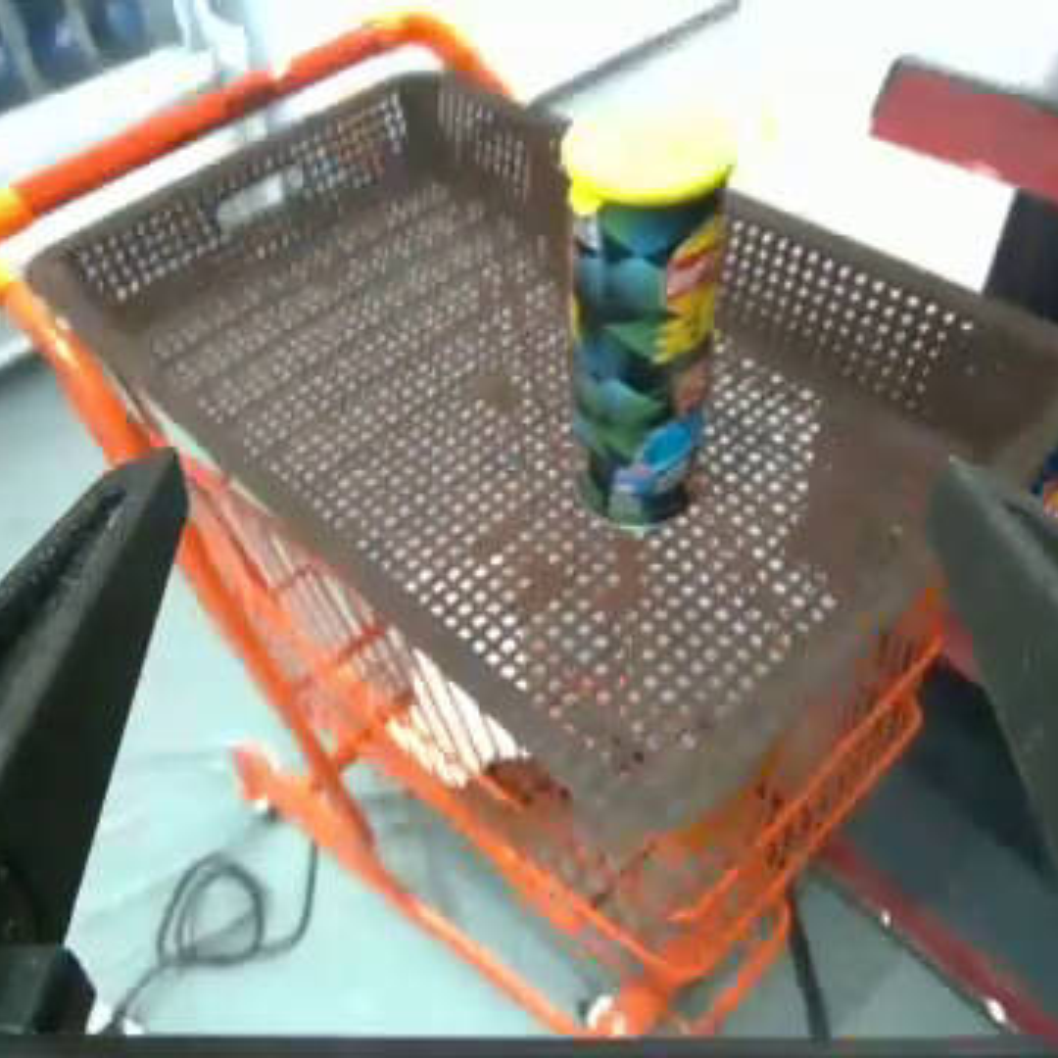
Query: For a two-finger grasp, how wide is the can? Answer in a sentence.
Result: Width-wise, the can comes in at 62 mm.
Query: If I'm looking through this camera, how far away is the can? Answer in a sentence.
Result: The depth of the can is 381 mm.
